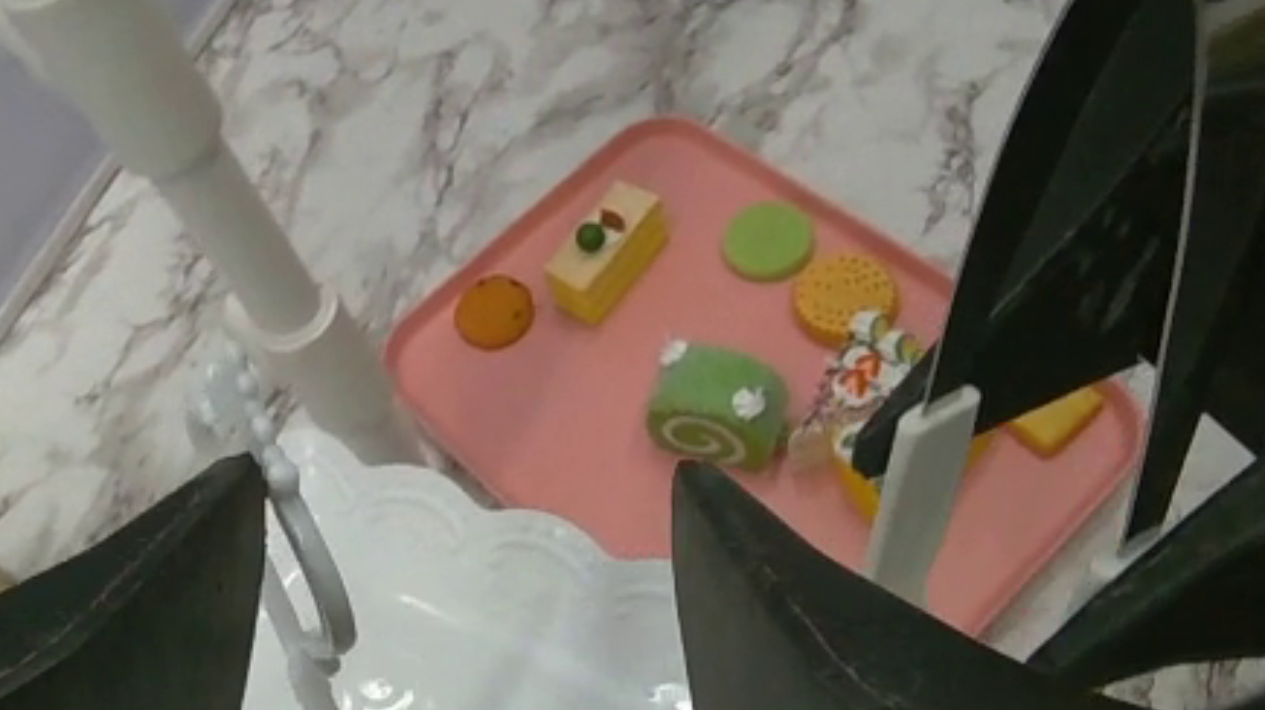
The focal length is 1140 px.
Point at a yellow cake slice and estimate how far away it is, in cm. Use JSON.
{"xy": [603, 257], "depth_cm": 55.4}
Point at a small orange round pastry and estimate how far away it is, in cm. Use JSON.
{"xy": [492, 315], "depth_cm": 58.8}
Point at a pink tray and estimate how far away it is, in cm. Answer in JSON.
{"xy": [545, 414], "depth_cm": 55.5}
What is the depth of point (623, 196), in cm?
57.2
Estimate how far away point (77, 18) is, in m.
0.280
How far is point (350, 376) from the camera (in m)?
0.415
